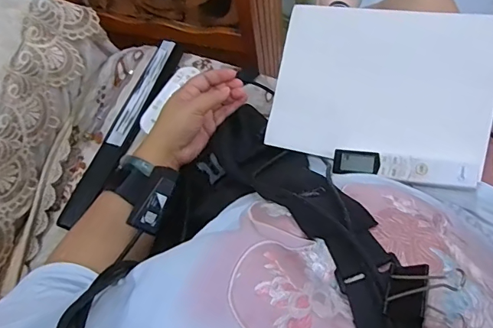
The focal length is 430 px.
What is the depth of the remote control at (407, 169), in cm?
46.0
